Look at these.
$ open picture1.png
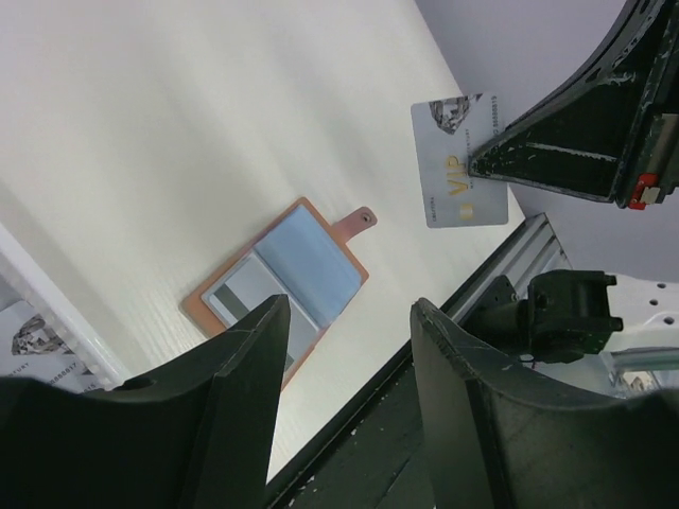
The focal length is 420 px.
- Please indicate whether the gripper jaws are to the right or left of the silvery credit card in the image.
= left
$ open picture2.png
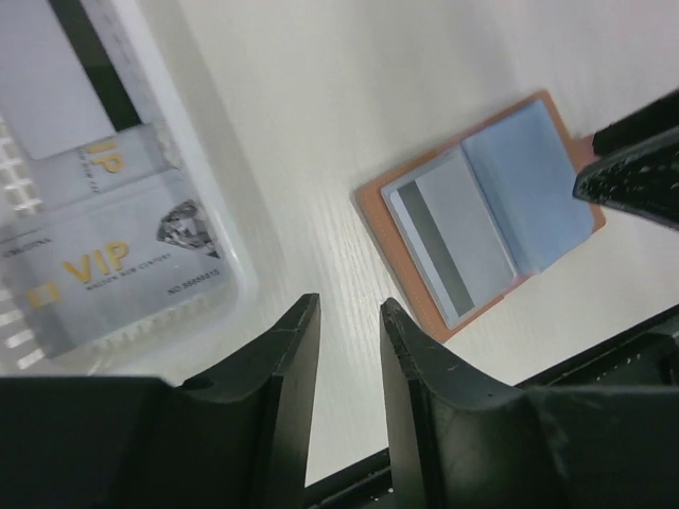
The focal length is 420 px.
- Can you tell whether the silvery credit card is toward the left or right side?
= left
